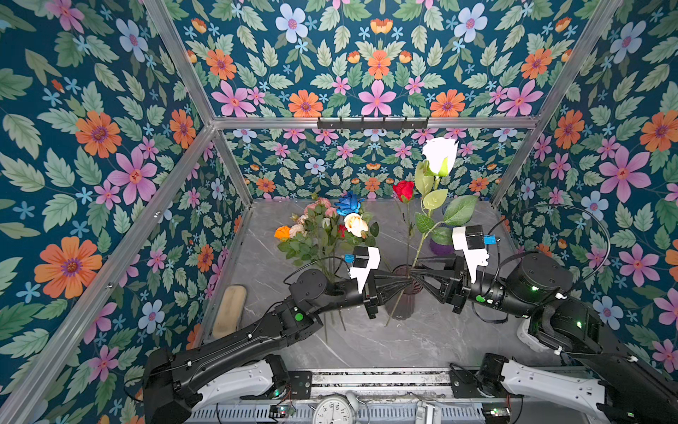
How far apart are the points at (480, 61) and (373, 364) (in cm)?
99.3
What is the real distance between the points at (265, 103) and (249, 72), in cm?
10.2
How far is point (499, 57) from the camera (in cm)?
79.2
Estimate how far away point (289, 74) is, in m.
0.827
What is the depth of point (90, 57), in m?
0.546
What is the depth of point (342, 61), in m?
0.796
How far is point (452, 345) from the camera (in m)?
0.826
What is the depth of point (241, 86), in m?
0.855
